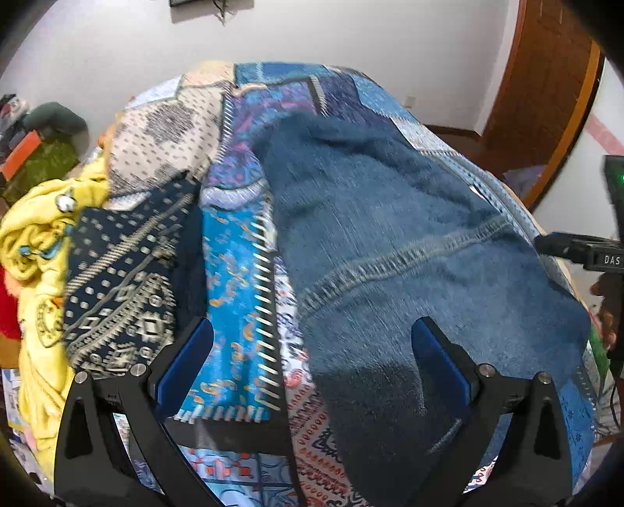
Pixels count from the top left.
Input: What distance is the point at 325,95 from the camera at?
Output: 395 mm
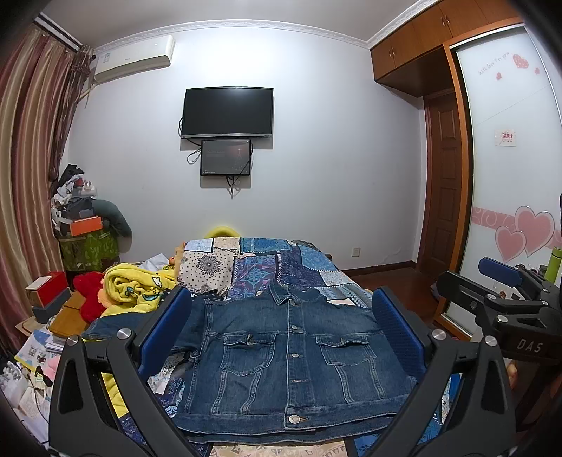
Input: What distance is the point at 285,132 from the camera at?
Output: 1671 mm
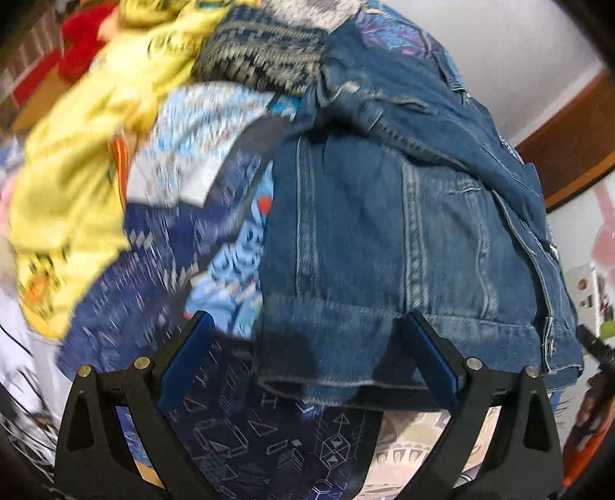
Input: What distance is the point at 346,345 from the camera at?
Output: 105 mm
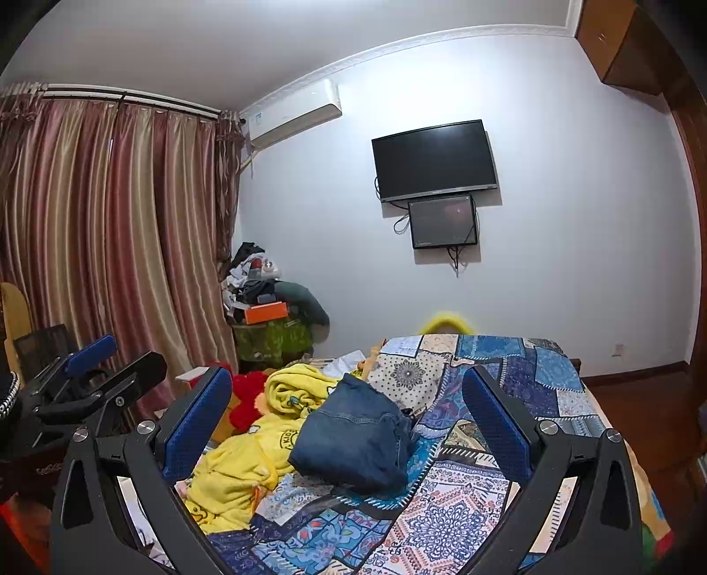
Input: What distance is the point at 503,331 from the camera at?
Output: 1455 mm
